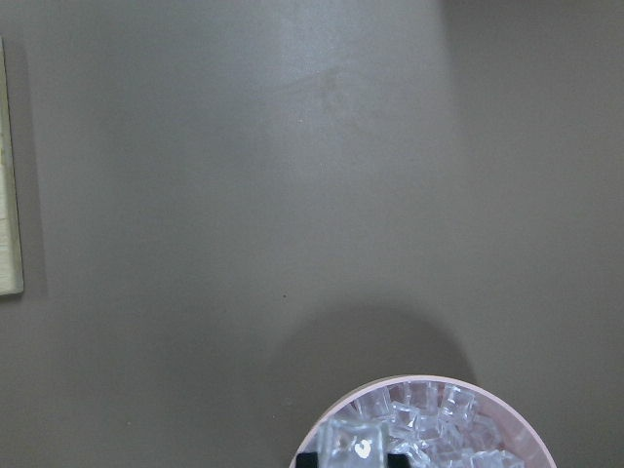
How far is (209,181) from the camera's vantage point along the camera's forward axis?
0.414 meters

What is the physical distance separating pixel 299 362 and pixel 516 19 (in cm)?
38.8

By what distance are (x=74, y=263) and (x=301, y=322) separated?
0.688ft

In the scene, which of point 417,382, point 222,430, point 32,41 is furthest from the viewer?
point 32,41

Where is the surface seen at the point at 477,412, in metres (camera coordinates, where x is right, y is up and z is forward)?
(0.127, -0.140, 0.349)

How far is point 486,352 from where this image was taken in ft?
1.343

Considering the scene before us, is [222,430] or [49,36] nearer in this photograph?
[222,430]

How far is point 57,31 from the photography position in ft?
1.385

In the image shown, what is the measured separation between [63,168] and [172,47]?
0.150 m

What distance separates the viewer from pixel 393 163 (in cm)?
42.2

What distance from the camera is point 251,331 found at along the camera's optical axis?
40.3cm

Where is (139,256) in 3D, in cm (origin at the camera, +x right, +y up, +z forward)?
(-15.6, -2.2, 40.6)

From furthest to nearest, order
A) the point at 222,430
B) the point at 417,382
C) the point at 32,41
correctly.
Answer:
the point at 32,41, the point at 222,430, the point at 417,382

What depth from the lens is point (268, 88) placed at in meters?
0.424

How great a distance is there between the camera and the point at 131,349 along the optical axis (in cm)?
39.8

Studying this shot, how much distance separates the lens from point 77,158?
412mm

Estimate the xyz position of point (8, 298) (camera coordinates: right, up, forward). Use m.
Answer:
(-0.270, -0.059, 0.398)

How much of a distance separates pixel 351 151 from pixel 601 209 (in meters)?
0.242

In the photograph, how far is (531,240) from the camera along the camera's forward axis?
0.420m

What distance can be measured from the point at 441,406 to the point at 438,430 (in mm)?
18

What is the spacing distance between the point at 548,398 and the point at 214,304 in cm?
31.4
